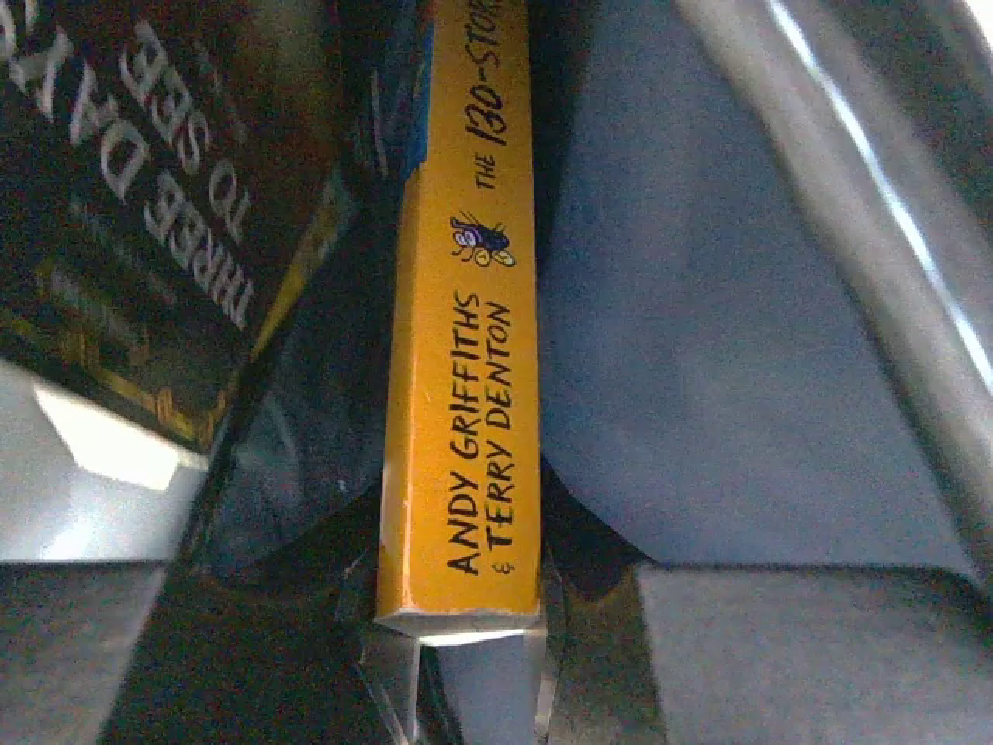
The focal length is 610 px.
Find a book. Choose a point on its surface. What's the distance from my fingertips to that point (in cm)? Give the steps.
Where the fingertips would meet: at (474, 457), depth ≈ 14.9 cm
Book: at (460, 520), depth ≈ 8.0 cm
Ahead = object depth - fingertip depth = 8.0 - 14.9 = -6.9 cm
Right of the fingertips ≈ 0.1 cm
Down from the fingertips ≈ 0.0 cm
Straight-line distance = √(ahead² + right² + down²) = √((-6.9)² + 0.1² + 0.0²) = 6.9 cm
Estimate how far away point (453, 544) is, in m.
0.079
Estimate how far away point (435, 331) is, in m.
0.086
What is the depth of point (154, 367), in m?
0.158
